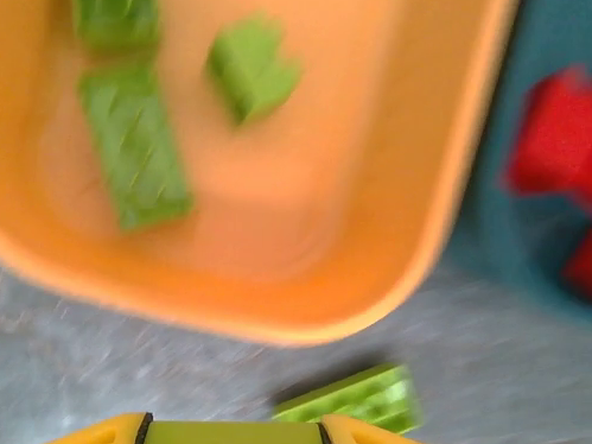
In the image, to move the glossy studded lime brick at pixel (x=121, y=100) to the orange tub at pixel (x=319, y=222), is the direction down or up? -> down
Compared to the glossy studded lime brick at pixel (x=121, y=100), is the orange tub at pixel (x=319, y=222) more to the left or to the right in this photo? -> right
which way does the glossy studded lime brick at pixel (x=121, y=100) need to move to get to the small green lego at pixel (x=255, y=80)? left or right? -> right
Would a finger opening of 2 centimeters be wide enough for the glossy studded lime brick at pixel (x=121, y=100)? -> No
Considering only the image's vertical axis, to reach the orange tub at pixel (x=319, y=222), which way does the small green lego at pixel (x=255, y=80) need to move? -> down
